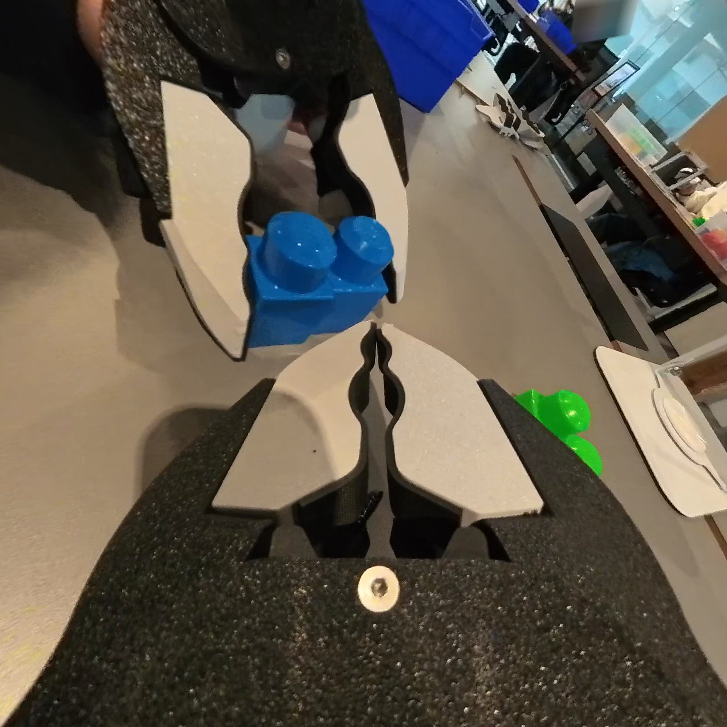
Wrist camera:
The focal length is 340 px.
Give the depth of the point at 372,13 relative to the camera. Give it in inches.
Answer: 13.2 inches
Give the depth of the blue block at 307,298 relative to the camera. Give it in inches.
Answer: 5.4 inches
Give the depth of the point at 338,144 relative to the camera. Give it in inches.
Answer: 5.5 inches
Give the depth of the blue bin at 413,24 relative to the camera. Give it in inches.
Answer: 13.6 inches
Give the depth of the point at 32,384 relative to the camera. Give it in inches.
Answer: 4.5 inches
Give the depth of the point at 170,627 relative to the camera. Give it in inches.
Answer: 1.9 inches
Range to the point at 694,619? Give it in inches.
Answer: 9.0 inches
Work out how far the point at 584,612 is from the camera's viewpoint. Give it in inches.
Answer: 1.8 inches
